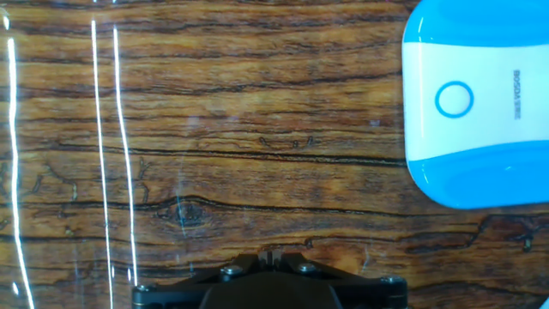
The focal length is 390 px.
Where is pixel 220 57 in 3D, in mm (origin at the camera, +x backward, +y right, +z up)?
(-298, -44, 72)

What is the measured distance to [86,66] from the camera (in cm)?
29.1

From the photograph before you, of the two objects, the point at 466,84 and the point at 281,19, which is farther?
the point at 281,19

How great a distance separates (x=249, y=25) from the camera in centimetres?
29.7

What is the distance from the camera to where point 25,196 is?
29.9cm

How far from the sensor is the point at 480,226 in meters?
0.321

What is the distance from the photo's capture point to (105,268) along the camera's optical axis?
12.15 inches

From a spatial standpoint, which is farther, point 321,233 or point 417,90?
point 321,233

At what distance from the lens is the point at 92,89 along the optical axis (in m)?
0.293

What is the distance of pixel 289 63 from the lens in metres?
0.302

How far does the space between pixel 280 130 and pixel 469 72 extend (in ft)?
0.471

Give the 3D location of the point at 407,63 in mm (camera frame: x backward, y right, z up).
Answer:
(-291, 98, 65)

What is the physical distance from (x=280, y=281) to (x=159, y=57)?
0.759 feet

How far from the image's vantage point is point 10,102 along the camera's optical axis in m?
0.291

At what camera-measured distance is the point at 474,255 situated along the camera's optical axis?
32.3cm

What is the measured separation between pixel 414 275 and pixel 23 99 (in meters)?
0.336

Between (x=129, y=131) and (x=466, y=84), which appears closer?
(x=466, y=84)

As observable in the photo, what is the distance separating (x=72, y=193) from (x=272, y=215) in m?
0.156

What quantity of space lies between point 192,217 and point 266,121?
0.316 feet

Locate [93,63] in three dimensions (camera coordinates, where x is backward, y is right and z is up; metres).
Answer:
(-0.291, -0.137, 0.066)

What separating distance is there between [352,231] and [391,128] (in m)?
0.089
